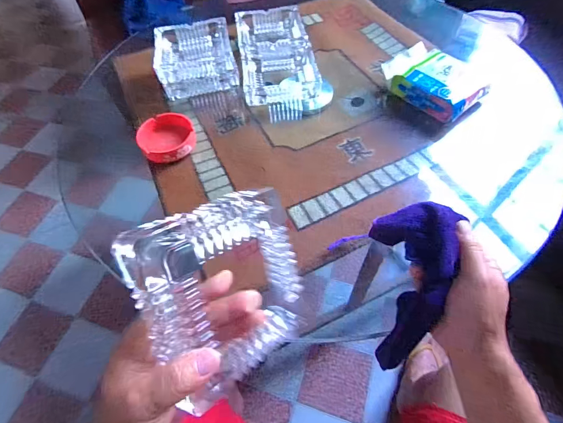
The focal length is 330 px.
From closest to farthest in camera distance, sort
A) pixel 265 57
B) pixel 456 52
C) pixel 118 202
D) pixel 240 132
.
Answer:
pixel 240 132 < pixel 265 57 < pixel 456 52 < pixel 118 202

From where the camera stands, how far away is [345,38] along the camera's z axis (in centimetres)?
79.5

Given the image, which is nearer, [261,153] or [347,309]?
[261,153]

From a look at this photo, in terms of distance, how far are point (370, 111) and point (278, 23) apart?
13.68 inches

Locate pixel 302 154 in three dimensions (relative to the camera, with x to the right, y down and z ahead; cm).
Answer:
(3.8, -10.3, 58.9)

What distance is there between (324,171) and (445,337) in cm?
31.9

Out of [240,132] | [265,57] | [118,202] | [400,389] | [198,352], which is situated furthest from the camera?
[118,202]

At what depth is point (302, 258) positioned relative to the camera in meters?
0.469

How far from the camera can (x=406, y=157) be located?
570 mm

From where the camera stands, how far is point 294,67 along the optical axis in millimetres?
707

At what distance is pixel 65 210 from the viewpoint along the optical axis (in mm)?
1370

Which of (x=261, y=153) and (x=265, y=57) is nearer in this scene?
(x=261, y=153)

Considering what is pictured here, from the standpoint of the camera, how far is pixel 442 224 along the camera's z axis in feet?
1.089

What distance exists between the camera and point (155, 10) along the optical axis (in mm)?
1247

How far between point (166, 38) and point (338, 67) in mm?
374

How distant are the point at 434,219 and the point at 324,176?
0.248 meters

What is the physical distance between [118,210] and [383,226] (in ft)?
4.152

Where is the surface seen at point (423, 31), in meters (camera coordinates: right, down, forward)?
(0.534, -0.677, 1.229)

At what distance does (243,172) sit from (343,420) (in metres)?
0.731

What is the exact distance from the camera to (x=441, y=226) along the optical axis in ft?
1.088

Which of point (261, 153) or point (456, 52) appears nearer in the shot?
point (261, 153)

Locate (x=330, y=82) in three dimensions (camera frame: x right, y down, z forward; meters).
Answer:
(0.107, -0.280, 0.712)

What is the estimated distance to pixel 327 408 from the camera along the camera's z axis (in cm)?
90.1
